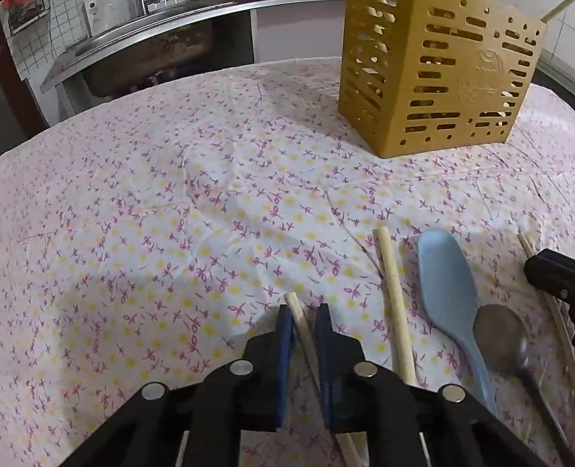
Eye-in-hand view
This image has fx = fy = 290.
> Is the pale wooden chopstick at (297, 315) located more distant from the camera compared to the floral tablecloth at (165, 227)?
no
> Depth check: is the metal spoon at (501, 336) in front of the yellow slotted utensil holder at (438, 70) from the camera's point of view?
yes
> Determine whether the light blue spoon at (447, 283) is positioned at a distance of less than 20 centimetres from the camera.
yes
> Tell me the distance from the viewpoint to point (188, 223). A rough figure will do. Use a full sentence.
Point (188, 223) appears at a camera distance of 16 centimetres.
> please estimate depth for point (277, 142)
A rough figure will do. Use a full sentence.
The distance from the camera to point (277, 142) comes out to 20 centimetres.
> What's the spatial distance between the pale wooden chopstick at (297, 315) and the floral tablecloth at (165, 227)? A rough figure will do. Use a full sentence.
The straight-line distance between the pale wooden chopstick at (297, 315) and the floral tablecloth at (165, 227) is 9 centimetres.
